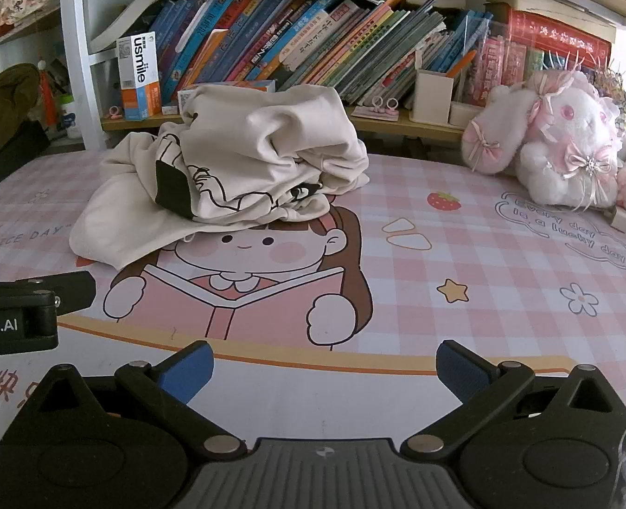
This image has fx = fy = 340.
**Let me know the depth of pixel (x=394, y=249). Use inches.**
It's roughly 11 inches from the lens.

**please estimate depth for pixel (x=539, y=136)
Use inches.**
Roughly 13 inches from the viewpoint.

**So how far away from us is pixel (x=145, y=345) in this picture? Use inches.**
Estimated at 8 inches.

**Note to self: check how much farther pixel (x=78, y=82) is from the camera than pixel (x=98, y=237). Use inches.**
Depth difference is 7 inches.

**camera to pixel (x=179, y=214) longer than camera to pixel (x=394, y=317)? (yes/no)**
Yes

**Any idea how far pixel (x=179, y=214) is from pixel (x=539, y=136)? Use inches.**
Straight line: 16 inches.

